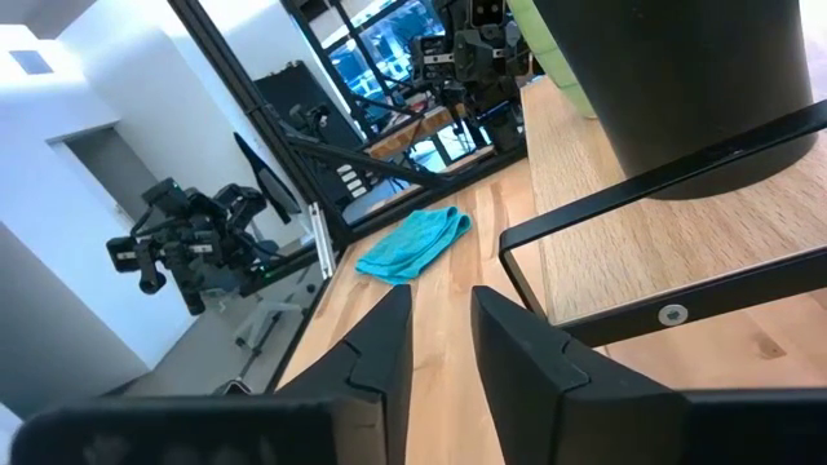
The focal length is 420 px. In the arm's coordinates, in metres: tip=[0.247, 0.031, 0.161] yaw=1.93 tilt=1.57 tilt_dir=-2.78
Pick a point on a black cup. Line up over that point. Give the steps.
Black cup: pixel (672, 78)
Where the gripper would land: (506, 391)
Gap right in the picture ≈ 0.088 m
Gap up in the picture ≈ 0.041 m
Picture right, in the arm's axes = (cos(yaw), sin(yaw)) = (cos(1.93), sin(1.93)) = (-0.352, 0.936)
Picture up, in the arm's axes = (-sin(yaw), cos(yaw)) = (-0.936, -0.352)
Move = gap right × picture right + gap up × picture up = 0.088 × (-0.352, 0.936) + 0.041 × (-0.936, -0.352) = (-0.069, 0.068) m
Target = tip + move = (0.247, 0.031) + (-0.069, 0.068) = (0.178, 0.099) m
Length of the move = √((-0.069)² + 0.068²) = 0.097 m
Lined up before moving (within 0.02 m)? 0.097 ≥ 0.02, so no
